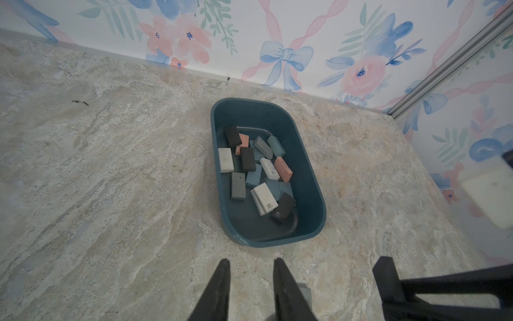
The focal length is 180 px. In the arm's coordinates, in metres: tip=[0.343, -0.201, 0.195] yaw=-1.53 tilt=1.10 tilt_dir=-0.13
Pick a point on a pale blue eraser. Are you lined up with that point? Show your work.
Pale blue eraser: pixel (253, 175)
Spot straight below the gripper: (209, 283)
Offset right in the picture ~ 0.056 m
Offset up in the picture ~ 0.155 m
Picture right, in the arm's axes = (cos(yaw), sin(yaw)) = (cos(-1.53), sin(-1.53)) = (0.041, -0.999)
Picture up, in the arm's axes = (-sin(yaw), cos(yaw)) = (0.999, 0.041)
Move = offset right * picture right + offset up * picture up = 0.056 * (0.041, -0.999) + 0.155 * (0.999, 0.041) = (0.157, -0.050) m
Target = tip + move = (0.343, -0.201) + (0.157, -0.050) = (0.500, -0.251) m
Distance to move = sqrt(0.157**2 + (-0.050)**2) = 0.165 m
Lined up (within 0.02 m)? 0.165 >= 0.02, so no
